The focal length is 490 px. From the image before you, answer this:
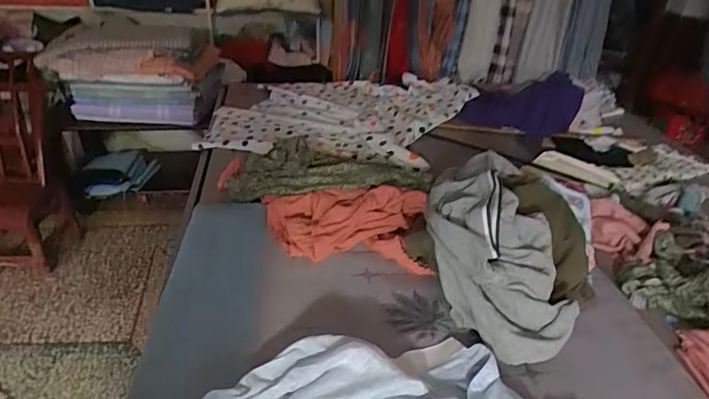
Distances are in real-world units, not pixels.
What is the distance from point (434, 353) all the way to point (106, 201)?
1.986 m

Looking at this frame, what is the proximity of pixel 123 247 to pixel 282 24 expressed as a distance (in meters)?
1.212

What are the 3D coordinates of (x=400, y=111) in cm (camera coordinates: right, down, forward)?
(12.3, -23.5, 129.8)

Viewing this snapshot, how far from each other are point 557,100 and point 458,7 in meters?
1.645

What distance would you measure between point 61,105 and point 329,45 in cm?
129.1

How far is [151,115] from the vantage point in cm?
187.1

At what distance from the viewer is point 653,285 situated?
0.763 m

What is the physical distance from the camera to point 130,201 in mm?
2198

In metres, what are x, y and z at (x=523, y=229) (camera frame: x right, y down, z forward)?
(0.234, 0.042, 0.674)

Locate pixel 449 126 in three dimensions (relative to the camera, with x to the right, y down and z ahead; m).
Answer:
(0.246, -0.189, 1.262)

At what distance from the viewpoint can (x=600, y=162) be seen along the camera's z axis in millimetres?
1164

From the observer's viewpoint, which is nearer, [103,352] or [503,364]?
[503,364]

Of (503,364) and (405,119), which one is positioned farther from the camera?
(405,119)

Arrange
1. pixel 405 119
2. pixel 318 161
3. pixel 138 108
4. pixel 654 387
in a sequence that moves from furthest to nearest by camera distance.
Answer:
pixel 138 108 → pixel 405 119 → pixel 318 161 → pixel 654 387

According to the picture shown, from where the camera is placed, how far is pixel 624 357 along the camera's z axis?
2.089ft

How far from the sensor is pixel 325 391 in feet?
1.775

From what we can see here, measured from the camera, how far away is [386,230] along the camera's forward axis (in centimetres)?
85.4

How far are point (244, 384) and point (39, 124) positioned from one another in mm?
1995

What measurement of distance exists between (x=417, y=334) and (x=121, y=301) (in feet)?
5.048

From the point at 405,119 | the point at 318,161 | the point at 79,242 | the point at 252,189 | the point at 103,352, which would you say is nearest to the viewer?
the point at 252,189

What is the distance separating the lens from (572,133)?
1.244 m

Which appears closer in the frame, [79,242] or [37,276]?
[37,276]

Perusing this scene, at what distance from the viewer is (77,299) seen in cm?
182.3
